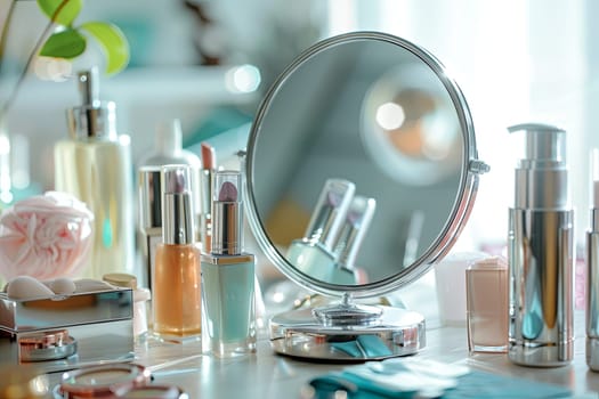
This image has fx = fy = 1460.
> Before I do anything, I need to know how wide the pale yellow pump bottle at (x=99, y=178) is. Give it in millimetres. Roughly is fine.
About 56 millimetres.
> Before I do anything, I need to know how wide the mint green bottle at (x=228, y=276) is. Give it in millimetres. Roughly is fine.
About 32 millimetres.
> Before I do anything, I need to know how wide the orange serum bottle at (x=176, y=261) is. Give it in millimetres. Roughly is fine.
About 29 millimetres.
> Before I do anything, I need to know how wide the silver pump bottle at (x=542, y=253) is. Give it in millimetres. Roughly is fine.
About 39 millimetres.
> How long do you think the orange serum bottle at (x=176, y=261) is (millimetres)? Roughly is fine.
118 millimetres end to end.
> How far does the camera sit from the mint green bottle at (x=228, y=276) (millimetres)? Roughly is fine.
It's roughly 933 millimetres from the lens.
> Ranking the pale yellow pump bottle at (x=99, y=178) and the silver pump bottle at (x=542, y=253) by distance from the camera, which comes out farther?
The pale yellow pump bottle.
> How long is the mint green bottle at (x=228, y=276) physically (millimetres)? Roughly is fine.
119 millimetres or so.
